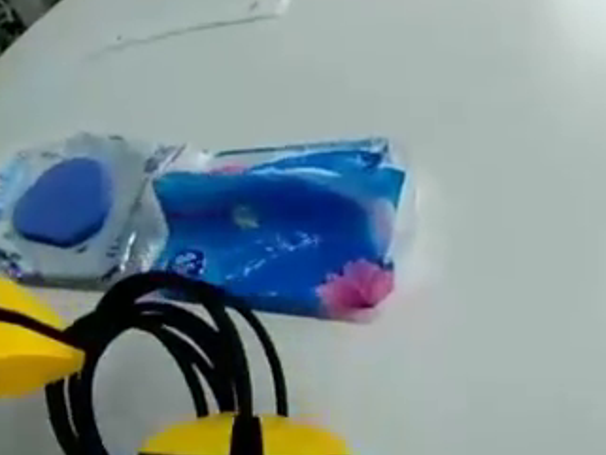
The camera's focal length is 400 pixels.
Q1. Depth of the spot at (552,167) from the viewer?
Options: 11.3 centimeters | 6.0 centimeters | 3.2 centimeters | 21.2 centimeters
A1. 21.2 centimeters

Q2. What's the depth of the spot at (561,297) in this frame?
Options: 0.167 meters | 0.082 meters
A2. 0.167 meters

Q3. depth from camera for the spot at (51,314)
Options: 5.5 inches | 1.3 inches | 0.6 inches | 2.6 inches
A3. 5.5 inches

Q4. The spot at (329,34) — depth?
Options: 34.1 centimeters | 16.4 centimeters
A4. 34.1 centimeters

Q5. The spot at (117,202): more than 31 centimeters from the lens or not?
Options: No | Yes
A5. No

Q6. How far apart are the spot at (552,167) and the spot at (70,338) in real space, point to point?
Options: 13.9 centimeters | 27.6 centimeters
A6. 27.6 centimeters

